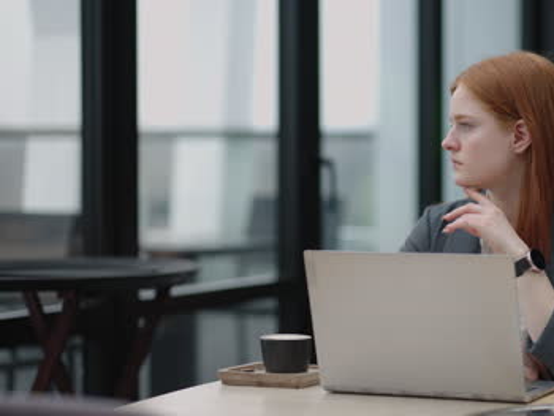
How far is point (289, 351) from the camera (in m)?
3.21
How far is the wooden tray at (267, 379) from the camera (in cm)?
317.4
